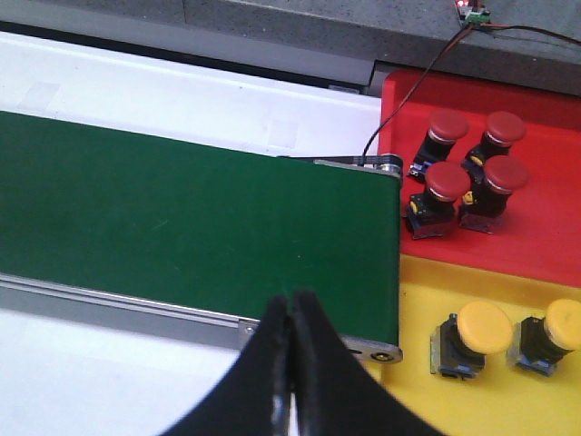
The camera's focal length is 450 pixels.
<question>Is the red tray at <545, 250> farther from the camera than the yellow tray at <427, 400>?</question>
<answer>yes</answer>
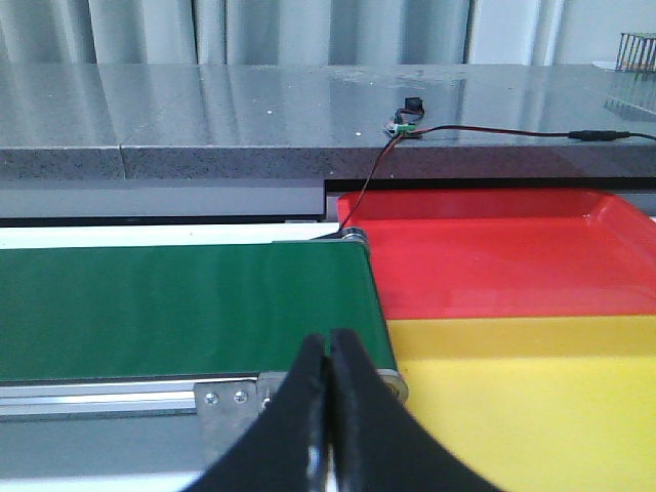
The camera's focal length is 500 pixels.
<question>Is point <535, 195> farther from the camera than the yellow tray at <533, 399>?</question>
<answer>yes</answer>
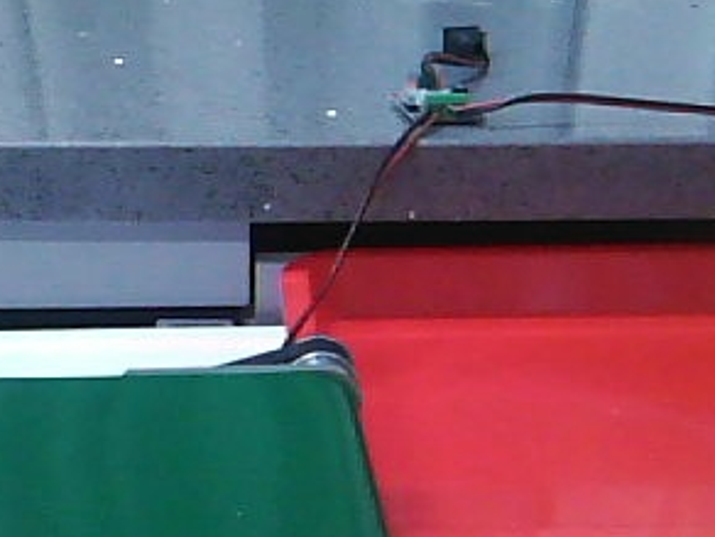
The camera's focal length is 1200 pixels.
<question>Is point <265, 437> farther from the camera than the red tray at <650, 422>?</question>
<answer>no</answer>
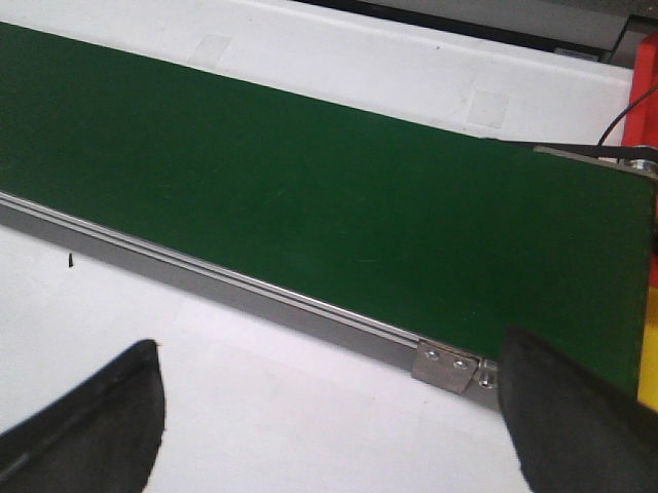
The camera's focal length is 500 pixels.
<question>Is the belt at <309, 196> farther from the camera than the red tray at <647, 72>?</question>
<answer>no</answer>
